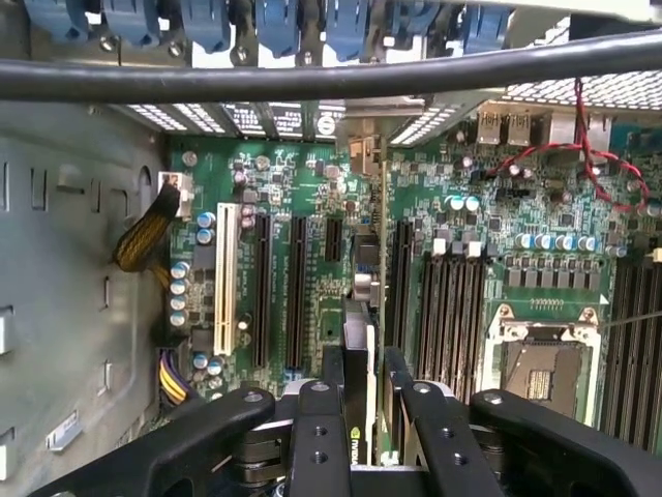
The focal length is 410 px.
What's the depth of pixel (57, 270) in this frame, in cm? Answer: 14.5 centimetres
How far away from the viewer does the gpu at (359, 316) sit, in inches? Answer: 6.2 inches
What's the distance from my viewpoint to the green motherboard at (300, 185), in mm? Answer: 239 millimetres
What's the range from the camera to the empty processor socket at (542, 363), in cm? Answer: 25.4 centimetres
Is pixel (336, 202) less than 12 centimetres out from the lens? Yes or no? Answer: No
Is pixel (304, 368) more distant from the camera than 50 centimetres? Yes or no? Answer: No
